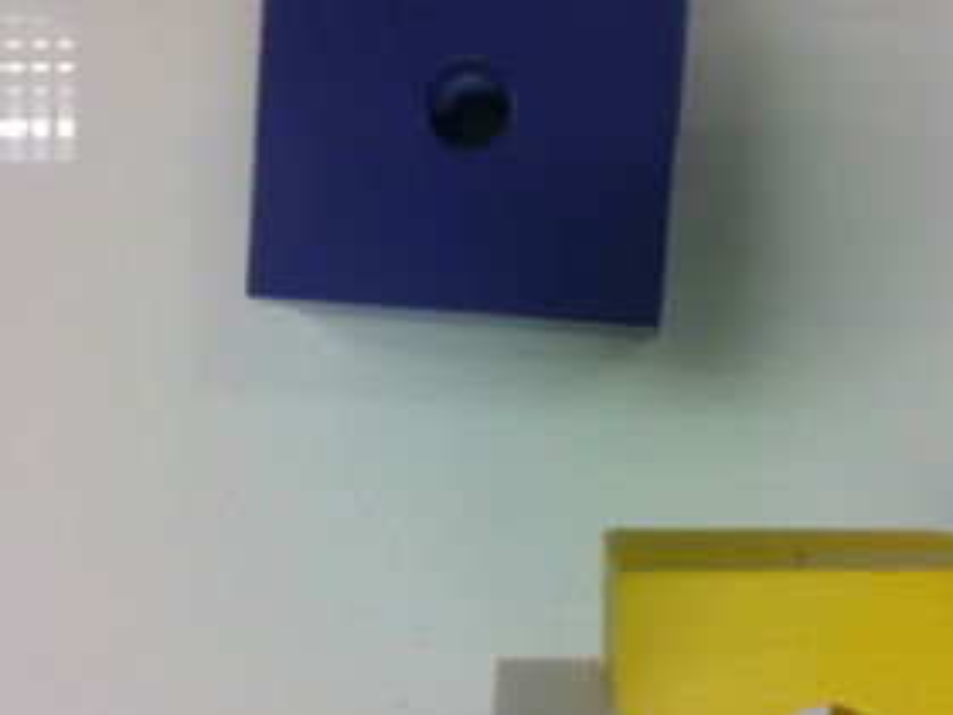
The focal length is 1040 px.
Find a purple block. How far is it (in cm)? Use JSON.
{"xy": [467, 154], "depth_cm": 19.9}
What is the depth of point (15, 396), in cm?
22.8
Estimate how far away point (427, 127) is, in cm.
19.9
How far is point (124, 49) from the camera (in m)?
0.225
